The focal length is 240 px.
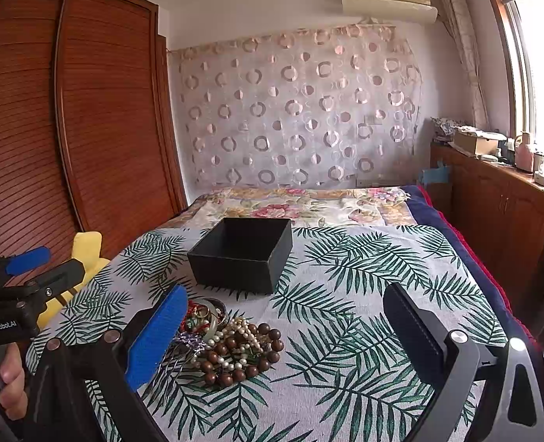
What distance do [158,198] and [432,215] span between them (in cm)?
151.6

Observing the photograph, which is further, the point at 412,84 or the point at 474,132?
the point at 412,84

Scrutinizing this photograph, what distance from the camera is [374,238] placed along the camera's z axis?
414mm

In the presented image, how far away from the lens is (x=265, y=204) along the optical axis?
1431mm

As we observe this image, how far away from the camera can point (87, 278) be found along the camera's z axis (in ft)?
1.842

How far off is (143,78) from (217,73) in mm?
1068

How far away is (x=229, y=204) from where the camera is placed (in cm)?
143.1

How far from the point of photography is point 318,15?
154.7 centimetres

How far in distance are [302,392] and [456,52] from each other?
271.4 cm

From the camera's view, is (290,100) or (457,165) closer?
(457,165)

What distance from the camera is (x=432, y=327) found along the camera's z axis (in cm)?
6.5

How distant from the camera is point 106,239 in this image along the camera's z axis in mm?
908

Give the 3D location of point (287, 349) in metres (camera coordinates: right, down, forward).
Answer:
(0.015, 0.140, 0.235)

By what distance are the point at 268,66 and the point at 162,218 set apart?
156.9cm

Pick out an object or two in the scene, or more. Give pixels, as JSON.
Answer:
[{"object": "wooden cabinet", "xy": [514, 205]}]

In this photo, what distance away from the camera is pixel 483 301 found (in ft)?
0.707

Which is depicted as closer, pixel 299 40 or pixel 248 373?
pixel 248 373

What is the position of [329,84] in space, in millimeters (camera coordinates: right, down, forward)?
(488, -1185, 1807)
